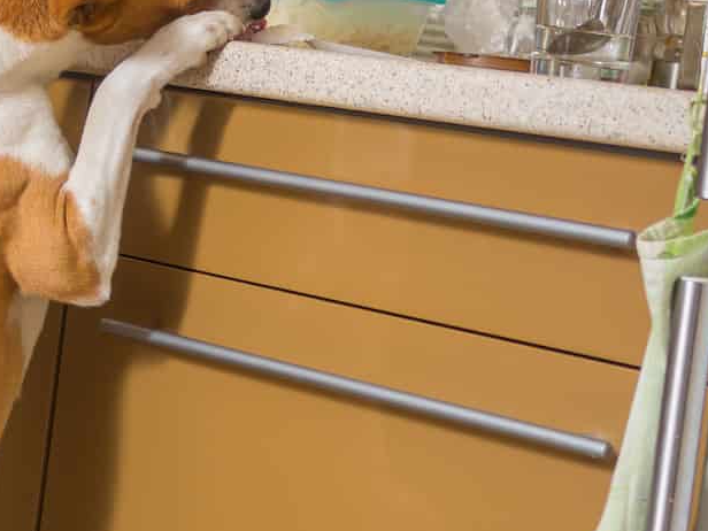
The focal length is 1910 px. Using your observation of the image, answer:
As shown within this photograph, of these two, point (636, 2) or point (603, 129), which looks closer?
point (603, 129)

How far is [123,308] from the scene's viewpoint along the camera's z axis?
66.4 inches

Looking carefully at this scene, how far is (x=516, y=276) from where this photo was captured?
1.42 m

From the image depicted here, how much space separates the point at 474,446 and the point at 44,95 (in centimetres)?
49

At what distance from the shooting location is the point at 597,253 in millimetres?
1384

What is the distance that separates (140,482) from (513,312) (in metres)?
0.41

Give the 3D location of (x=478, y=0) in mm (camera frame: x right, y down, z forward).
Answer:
(117, -251, 1848)

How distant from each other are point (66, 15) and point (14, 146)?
12cm

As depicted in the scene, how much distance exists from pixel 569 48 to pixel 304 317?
1.04ft

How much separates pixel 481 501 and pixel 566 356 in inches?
5.2

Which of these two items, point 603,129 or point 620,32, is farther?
point 620,32

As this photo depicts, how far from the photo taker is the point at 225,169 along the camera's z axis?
5.25 feet

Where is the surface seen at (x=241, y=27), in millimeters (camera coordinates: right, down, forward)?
(-97, -205, 1655)

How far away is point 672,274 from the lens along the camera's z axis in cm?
122

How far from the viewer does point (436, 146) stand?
4.84 feet

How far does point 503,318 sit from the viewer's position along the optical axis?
1434 millimetres

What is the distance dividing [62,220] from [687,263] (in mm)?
563

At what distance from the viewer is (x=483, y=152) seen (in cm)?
144

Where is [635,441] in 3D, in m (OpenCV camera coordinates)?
(0.18, 0.11, 1.23)

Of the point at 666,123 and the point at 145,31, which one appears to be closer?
the point at 666,123

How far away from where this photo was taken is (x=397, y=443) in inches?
58.8
